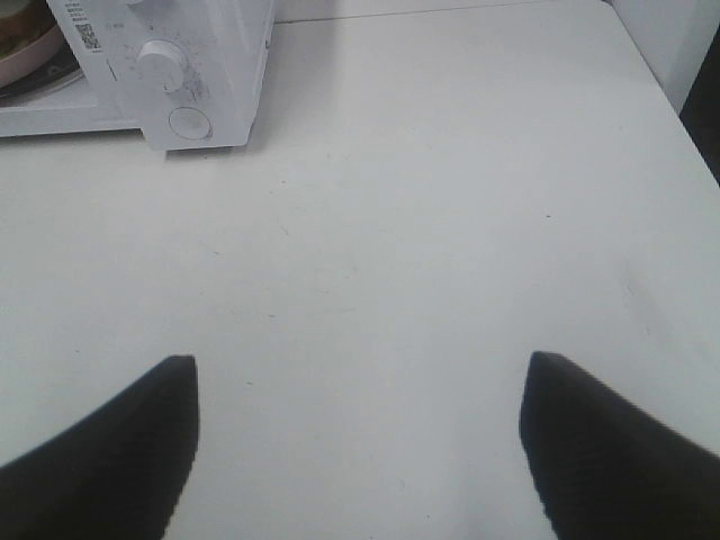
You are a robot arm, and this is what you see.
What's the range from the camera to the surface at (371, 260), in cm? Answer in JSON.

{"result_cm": 45}

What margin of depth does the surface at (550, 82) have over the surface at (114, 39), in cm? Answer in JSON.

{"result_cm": 14}

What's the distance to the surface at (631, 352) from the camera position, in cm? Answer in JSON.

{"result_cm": 38}

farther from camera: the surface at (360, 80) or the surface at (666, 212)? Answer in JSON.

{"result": "surface at (360, 80)"}

